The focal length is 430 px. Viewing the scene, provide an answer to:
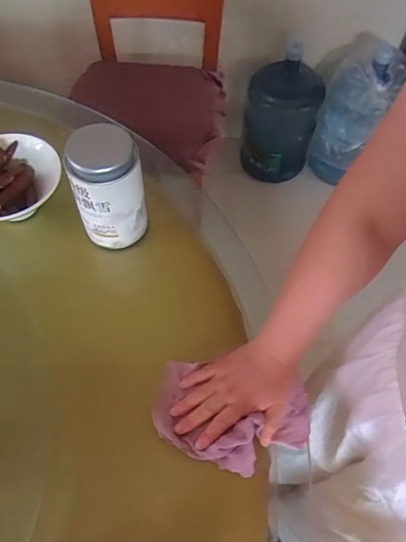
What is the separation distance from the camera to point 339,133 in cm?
152.0

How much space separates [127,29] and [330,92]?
67.9cm

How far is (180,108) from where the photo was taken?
1.39 m

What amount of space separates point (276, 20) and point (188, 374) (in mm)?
1282

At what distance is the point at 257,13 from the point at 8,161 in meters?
1.01

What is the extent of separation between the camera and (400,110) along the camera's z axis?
35.5 cm

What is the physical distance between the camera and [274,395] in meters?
0.52

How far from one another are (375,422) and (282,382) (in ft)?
0.37

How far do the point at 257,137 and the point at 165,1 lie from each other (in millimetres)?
489

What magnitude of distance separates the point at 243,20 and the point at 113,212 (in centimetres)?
103.1

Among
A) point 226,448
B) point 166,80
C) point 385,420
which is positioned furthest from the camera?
point 166,80

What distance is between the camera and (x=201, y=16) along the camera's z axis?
1362 mm

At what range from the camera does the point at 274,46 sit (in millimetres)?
1493

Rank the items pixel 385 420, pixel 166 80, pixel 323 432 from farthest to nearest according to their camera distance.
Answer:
pixel 166 80, pixel 323 432, pixel 385 420

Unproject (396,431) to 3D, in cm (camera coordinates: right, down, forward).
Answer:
(19.6, 16.6, 43.1)

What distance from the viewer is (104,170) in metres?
0.56

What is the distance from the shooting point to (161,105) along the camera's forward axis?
138.4cm

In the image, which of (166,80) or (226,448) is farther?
(166,80)

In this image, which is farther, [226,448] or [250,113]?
[250,113]

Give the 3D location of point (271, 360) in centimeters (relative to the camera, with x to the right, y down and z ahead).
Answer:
(8.3, 11.6, 53.1)

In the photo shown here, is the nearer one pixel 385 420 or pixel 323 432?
pixel 385 420

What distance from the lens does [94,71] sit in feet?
4.64

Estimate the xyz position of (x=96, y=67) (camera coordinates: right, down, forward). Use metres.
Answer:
(-0.351, -0.641, 1.436)
